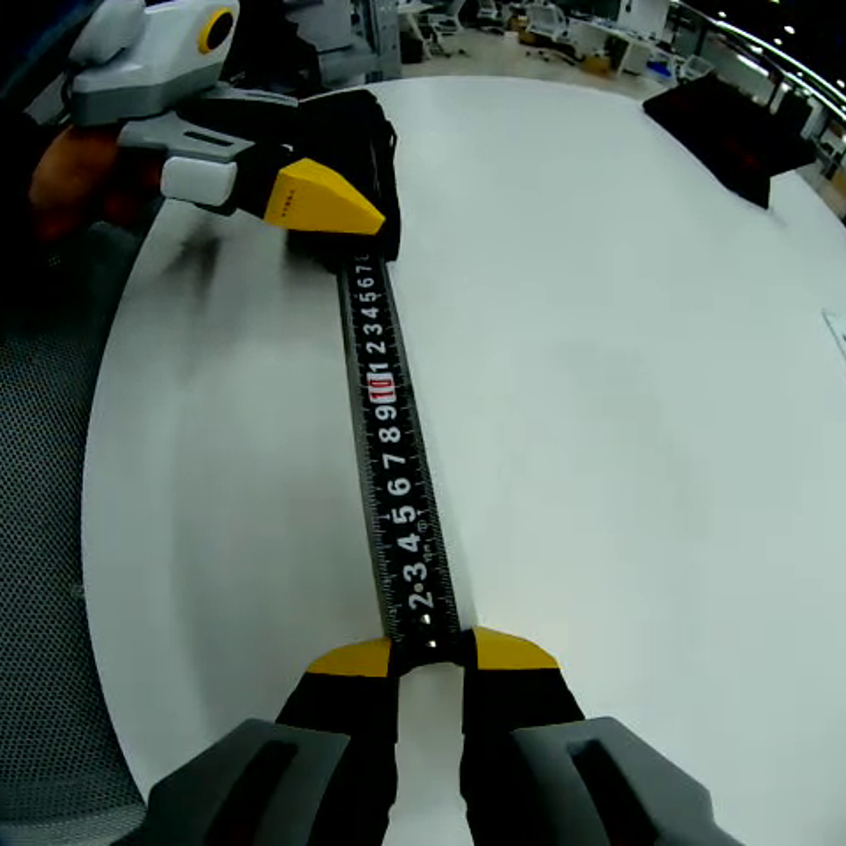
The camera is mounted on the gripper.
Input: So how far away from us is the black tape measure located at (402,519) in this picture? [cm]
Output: 11.6 cm
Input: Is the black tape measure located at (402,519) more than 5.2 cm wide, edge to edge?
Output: No
